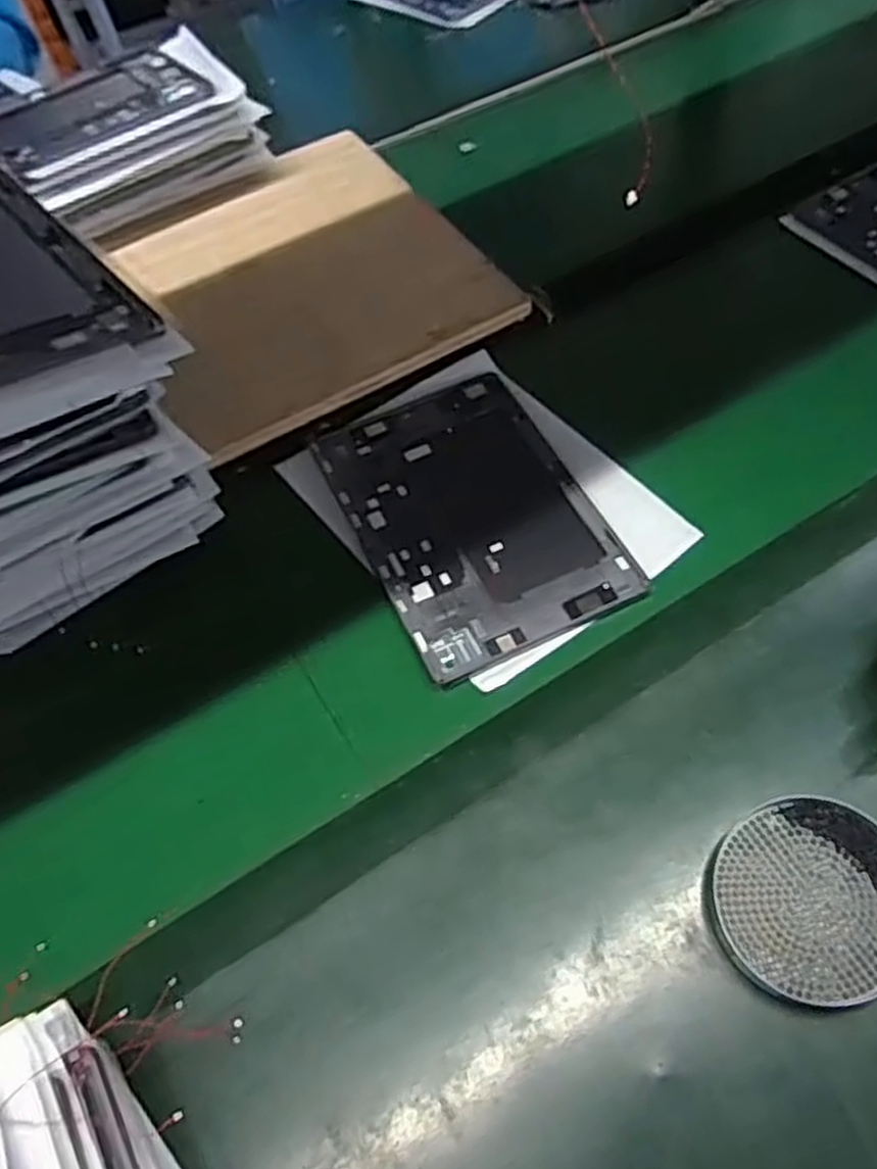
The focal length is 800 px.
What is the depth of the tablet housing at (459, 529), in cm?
59.8
